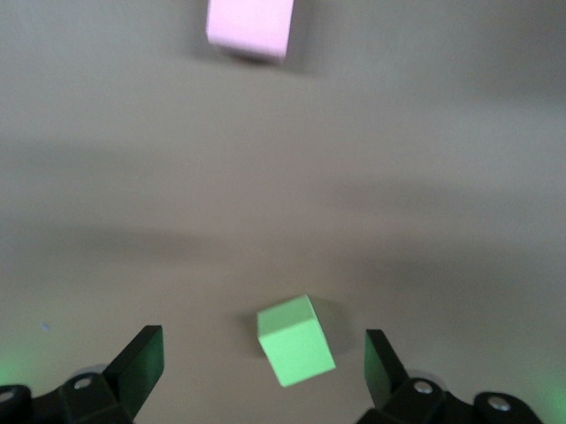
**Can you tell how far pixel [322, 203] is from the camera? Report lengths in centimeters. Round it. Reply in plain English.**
Maybe 36 cm.

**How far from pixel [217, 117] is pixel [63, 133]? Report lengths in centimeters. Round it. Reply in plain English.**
It's about 14 cm.

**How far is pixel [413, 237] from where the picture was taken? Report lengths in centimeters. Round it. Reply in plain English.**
Looks like 37 cm.

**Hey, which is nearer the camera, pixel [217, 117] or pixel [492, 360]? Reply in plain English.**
Pretty sure it's pixel [217, 117].

